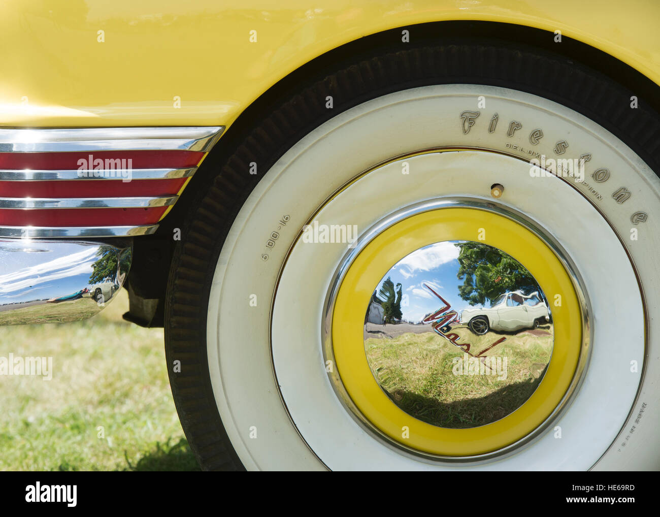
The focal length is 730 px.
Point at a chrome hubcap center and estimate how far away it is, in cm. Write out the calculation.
Position in the image: (458, 333)
Edges: (365, 315), (550, 352)
Apparent size = sqrt((550 - 365)**2 + (352 - 315)**2) = 189 px
Physical size ~ 21.9 cm
Distance = focal length * physical size / apparent size = 730 * 21.9 / 189 = 84.6 cm
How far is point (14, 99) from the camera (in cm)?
80.4
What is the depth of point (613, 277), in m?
0.865
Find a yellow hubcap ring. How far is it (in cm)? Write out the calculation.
Position in the image: (415, 241)
Edges: (343, 384), (567, 272)
Apparent size = sqrt((567 - 343)**2 + (384 - 272)**2) = 250 px
Physical size ~ 29.7 cm
Distance = focal length * physical size / apparent size = 730 * 29.7 / 250 = 86.7 cm
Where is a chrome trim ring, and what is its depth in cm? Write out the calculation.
Position in the image: (441, 205)
Edges: (327, 294), (590, 352)
Apparent size = sqrt((590 - 327)**2 + (352 - 294)**2) = 269 px
Physical size ~ 32.2 cm
Distance = focal length * physical size / apparent size = 730 * 32.2 / 269 = 87.4 cm
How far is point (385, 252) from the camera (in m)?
0.862
